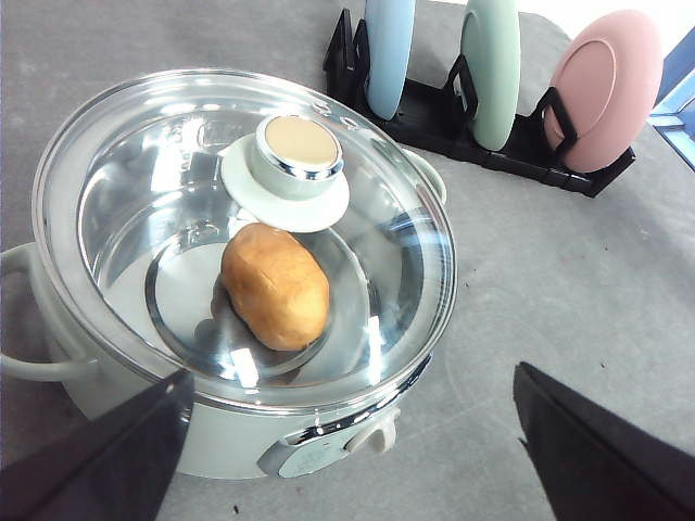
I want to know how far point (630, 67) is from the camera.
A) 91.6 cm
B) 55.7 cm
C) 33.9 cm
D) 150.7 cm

B)

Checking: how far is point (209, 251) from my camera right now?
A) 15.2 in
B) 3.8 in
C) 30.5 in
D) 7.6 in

A)

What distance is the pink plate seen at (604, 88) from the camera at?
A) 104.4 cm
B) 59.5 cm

B)

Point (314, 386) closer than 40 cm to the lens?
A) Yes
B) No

A)

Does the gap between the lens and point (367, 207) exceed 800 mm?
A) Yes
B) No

B)

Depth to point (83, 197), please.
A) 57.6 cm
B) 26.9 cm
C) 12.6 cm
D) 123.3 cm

B)

